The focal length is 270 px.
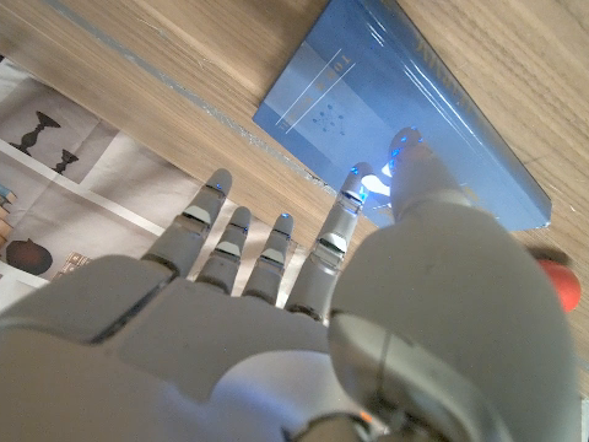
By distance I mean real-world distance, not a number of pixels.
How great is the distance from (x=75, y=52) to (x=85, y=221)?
0.267m

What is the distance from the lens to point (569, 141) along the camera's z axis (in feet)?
0.638

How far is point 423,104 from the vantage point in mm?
194

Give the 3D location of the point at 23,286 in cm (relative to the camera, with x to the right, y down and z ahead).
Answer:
(-46.6, 10.5, 46.2)

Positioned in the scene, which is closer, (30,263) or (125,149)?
(30,263)

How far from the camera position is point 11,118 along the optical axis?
0.506m

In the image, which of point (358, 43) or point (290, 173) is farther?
point (290, 173)

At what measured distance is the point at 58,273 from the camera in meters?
0.481

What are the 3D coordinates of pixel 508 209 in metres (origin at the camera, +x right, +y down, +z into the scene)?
(0.183, -0.009, 0.238)

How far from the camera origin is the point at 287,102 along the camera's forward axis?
0.822ft

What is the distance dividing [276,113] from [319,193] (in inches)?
6.12

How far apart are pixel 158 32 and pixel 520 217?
14.89 inches

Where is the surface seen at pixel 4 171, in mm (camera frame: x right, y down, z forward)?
(-518, -81, 485)

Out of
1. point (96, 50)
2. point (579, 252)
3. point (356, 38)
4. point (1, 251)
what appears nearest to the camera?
point (356, 38)

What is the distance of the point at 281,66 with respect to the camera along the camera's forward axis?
9.86 inches

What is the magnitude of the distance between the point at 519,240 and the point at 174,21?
403 mm

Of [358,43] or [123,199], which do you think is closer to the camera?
[358,43]

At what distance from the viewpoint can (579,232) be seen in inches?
9.99

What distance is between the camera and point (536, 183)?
23.0 centimetres

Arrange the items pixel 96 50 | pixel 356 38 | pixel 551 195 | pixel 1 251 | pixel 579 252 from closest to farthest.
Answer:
pixel 356 38
pixel 551 195
pixel 579 252
pixel 96 50
pixel 1 251

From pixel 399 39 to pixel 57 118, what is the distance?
63.5 centimetres

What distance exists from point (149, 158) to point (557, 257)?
66.2cm

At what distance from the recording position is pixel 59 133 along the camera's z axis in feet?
1.722
